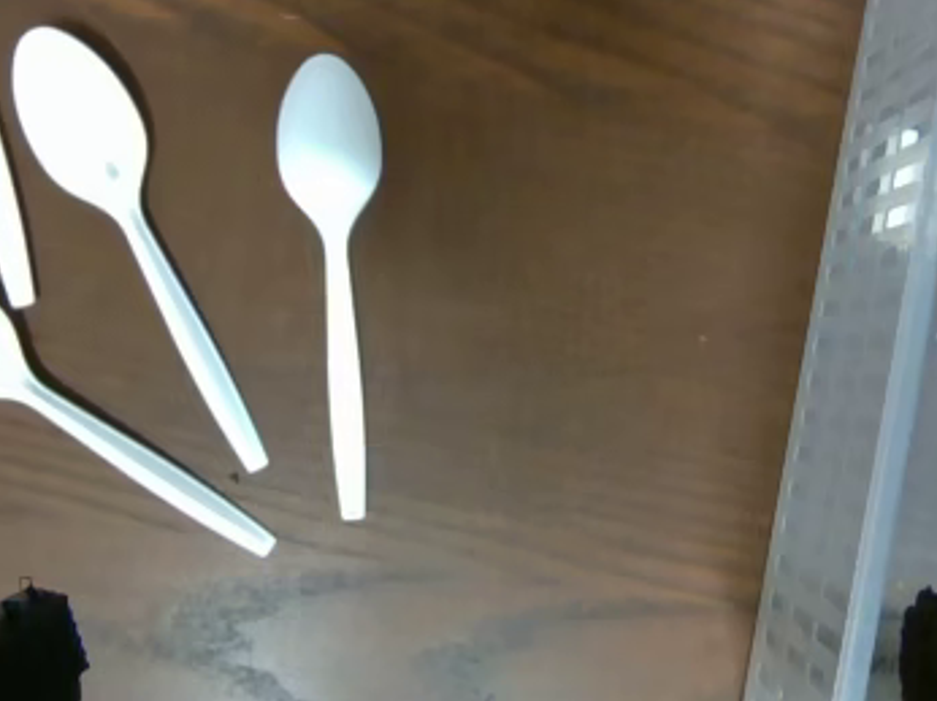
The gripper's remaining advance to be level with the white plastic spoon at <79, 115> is 23.8 cm.
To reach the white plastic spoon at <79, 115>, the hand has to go left.
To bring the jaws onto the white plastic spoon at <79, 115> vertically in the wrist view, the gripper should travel 0.5 cm up.
